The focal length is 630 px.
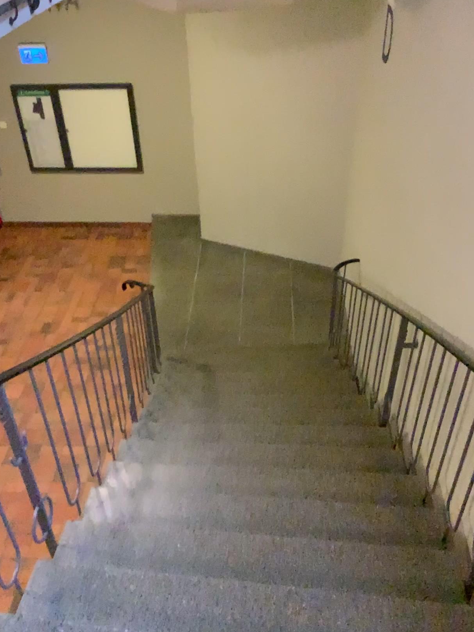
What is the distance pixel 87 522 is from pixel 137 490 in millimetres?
387

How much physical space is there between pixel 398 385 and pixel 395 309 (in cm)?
46

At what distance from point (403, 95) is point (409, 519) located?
105 inches

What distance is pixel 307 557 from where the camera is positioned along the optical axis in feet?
8.18

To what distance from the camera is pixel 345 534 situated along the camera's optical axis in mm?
2669

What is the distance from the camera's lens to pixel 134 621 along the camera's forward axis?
203 centimetres

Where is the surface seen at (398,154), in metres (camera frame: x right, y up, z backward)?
(1.08, 1.08, -4.22)

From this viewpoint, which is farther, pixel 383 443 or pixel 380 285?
pixel 380 285

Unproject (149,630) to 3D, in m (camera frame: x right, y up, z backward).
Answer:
(-0.28, -1.01, -1.99)

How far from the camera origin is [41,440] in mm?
2570

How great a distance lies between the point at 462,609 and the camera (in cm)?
222

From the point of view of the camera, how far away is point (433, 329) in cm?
306

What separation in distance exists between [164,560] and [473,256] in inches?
70.6

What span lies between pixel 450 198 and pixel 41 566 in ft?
7.90

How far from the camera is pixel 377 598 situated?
89.2 inches

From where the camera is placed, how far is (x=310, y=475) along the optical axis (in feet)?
10.7

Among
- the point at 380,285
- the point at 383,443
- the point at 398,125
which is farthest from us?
the point at 380,285

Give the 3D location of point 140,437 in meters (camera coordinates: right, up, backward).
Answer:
(-0.59, -0.74, -3.79)

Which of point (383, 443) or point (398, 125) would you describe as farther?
point (398, 125)

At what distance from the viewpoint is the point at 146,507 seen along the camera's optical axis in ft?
9.41

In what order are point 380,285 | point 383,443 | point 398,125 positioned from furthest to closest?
point 380,285, point 398,125, point 383,443

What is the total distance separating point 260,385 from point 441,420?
6.69 ft
